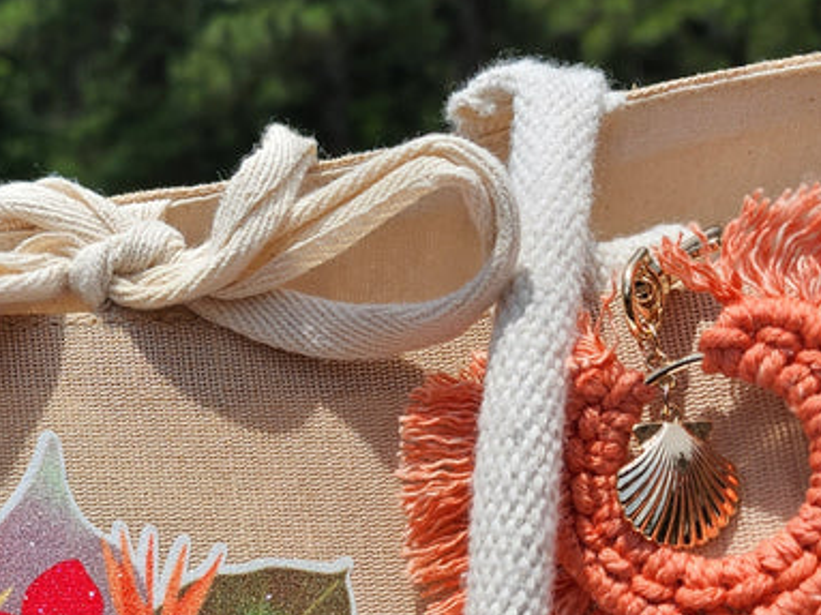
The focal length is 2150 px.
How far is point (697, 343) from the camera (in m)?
0.363
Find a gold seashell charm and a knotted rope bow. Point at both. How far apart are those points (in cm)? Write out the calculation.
Gold seashell charm: pixel (676, 483), depth ≈ 36.1 cm
Knotted rope bow: pixel (140, 275), depth ≈ 38.1 cm
Offset across the image ≈ 9.8 cm
Depth offset = 38.1 − 36.1 = 2.0 cm
Straight-line distance = √(offset across the image² + depth offset²) = √(9.8² + 2.0²) = 10.0 cm
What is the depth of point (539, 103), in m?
0.375
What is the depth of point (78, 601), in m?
0.377
